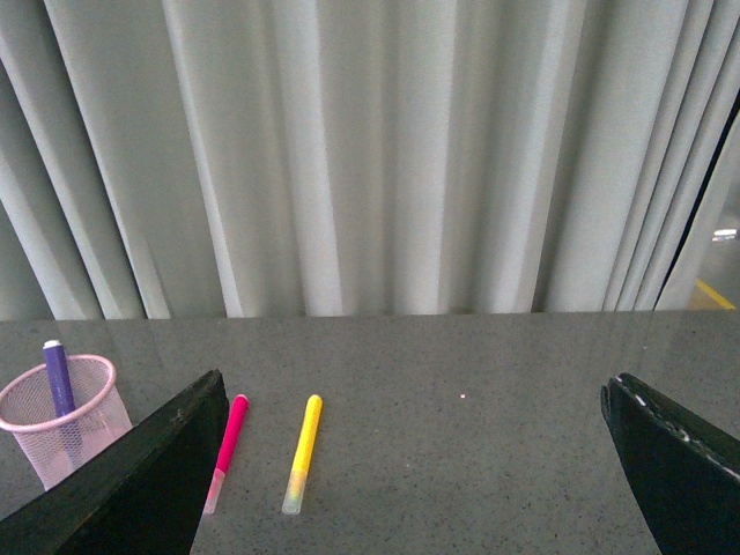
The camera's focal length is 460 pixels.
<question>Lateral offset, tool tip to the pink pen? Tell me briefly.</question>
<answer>Approximately 150 mm to the left.</answer>
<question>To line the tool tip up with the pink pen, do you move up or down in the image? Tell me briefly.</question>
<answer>Head down to aim at the pink pen.</answer>
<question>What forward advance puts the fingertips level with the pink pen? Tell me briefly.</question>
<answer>286 mm from the fingertips.</answer>
